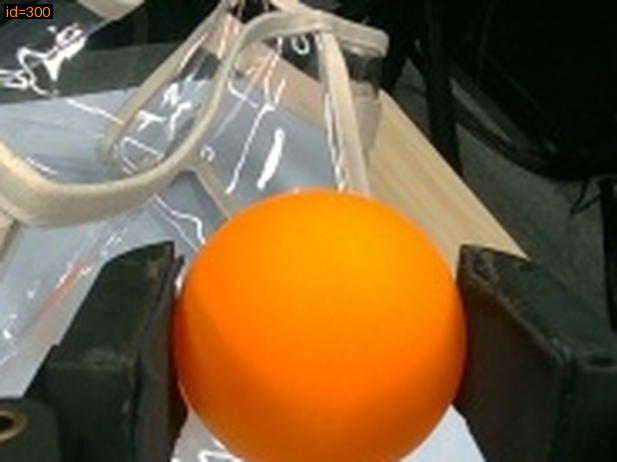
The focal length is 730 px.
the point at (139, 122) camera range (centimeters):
40.4
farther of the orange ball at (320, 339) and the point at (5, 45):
point at (5, 45)
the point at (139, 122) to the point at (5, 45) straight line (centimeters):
8.4
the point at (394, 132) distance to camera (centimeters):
56.3
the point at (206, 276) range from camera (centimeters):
8.9
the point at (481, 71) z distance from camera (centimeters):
170.0
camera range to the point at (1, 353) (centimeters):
32.4
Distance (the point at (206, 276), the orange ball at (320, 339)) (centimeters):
1.7
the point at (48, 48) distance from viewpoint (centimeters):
36.3
